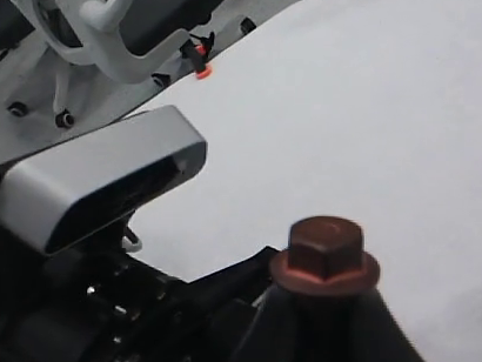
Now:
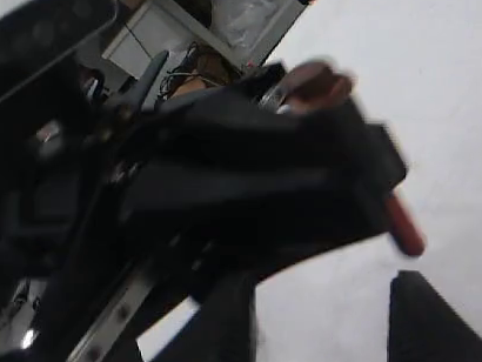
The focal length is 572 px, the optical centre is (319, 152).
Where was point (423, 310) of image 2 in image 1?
on the gripper
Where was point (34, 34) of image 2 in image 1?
moved
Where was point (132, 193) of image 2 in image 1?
moved
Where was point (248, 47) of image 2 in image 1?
out of view
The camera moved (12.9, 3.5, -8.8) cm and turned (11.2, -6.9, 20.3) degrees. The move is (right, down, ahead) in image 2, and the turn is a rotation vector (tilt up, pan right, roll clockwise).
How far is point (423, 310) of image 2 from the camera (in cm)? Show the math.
Same point in image 1: it moves with the camera, so can't triangulate
Depth by eye ~ 9.4 cm
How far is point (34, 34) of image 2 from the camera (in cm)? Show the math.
Same point in image 1: it moved, so can't triangulate
Depth by eye ~ 17.2 cm
